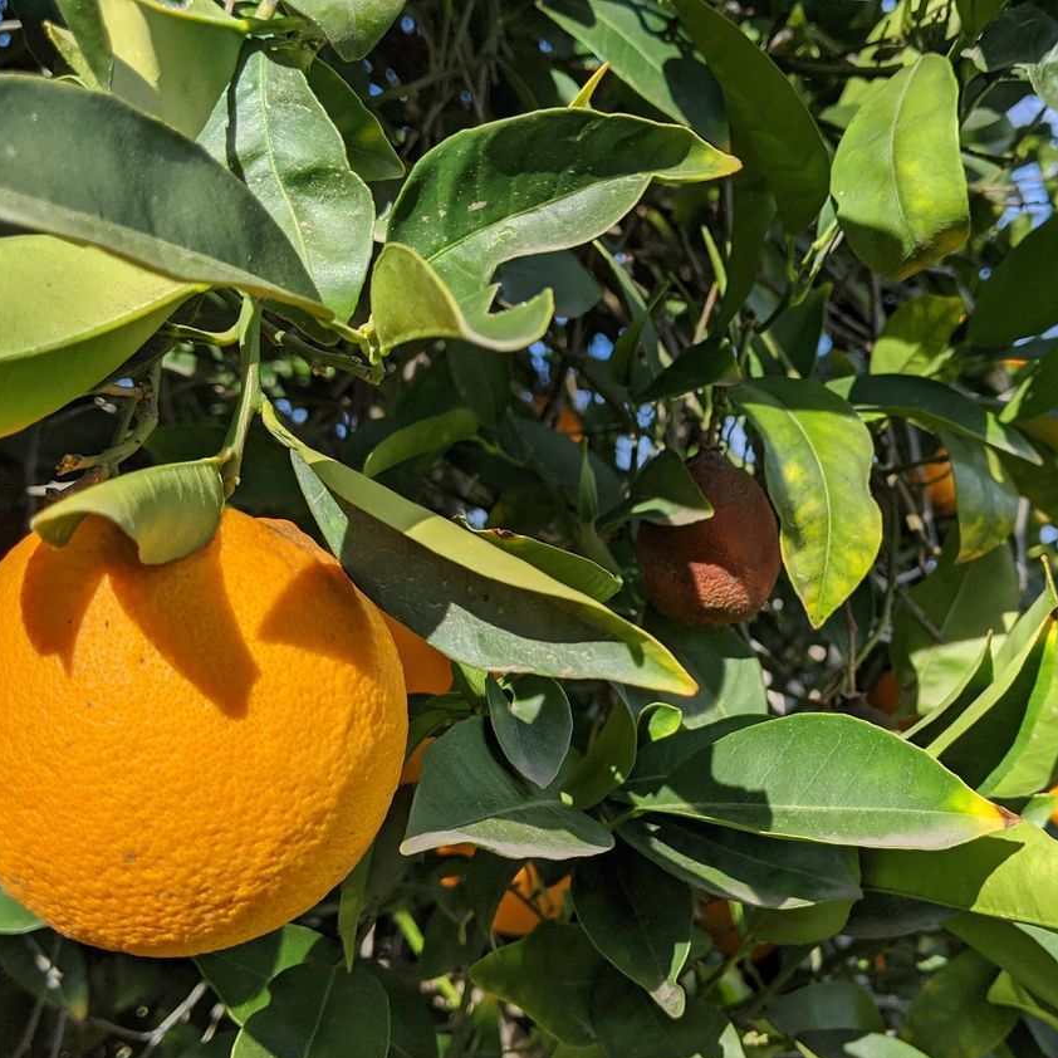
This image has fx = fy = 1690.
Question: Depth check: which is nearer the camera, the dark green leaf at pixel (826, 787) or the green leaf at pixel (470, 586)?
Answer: green leaf

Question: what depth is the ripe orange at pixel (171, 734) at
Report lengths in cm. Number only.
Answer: 28.0

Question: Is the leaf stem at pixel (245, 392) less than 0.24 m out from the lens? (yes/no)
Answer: No.

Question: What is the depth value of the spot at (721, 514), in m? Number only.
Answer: 0.403

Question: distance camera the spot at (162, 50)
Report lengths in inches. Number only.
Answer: 10.7

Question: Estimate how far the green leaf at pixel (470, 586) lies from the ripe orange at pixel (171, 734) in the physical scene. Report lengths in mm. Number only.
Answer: 55

